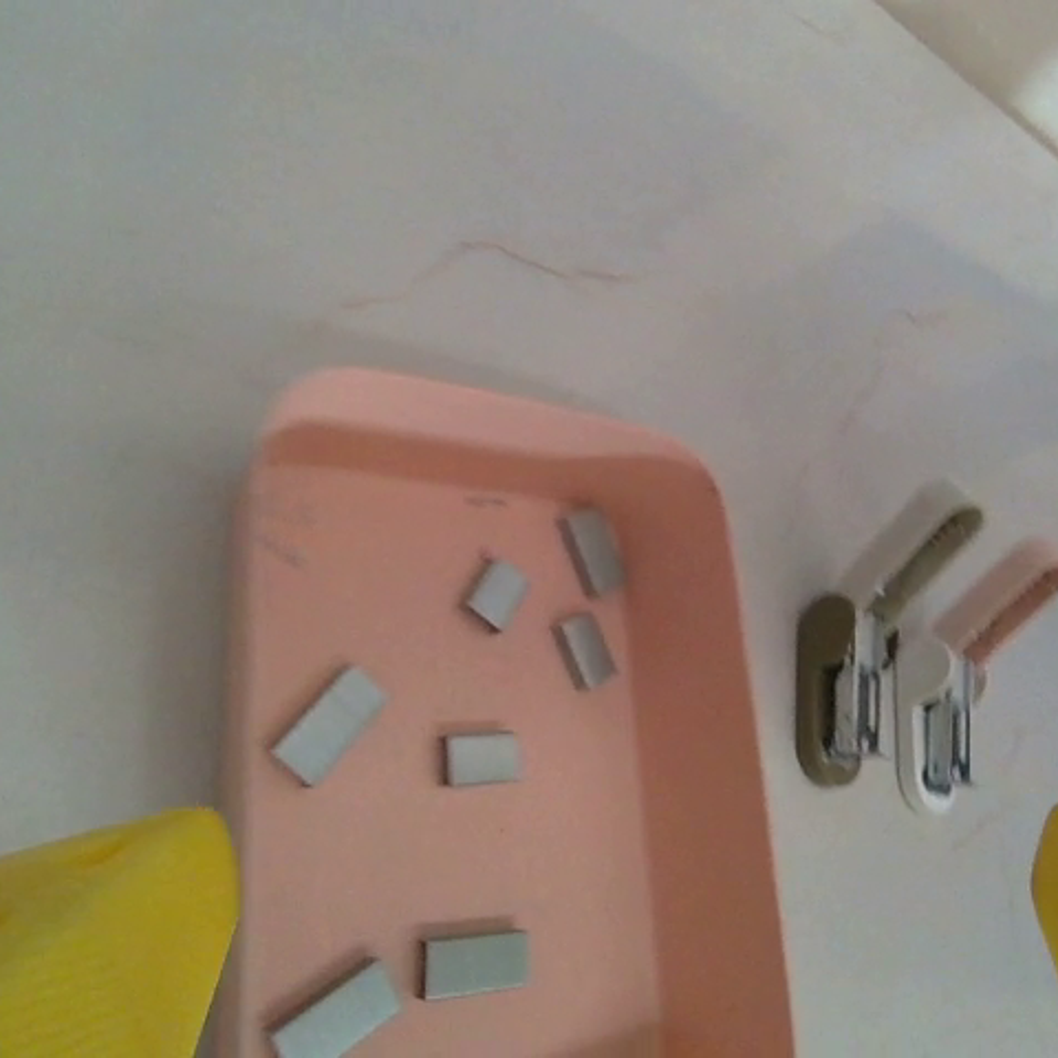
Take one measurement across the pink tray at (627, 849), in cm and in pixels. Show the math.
Actual size ≈ 13.0 cm
Edges: (228, 712), (753, 717)
Size in the image = sqrt((753 - 228)^2 + (717 - 712)^2) = 525 px
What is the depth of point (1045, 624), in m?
0.442
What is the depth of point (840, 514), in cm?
35.8
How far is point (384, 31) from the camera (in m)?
0.276
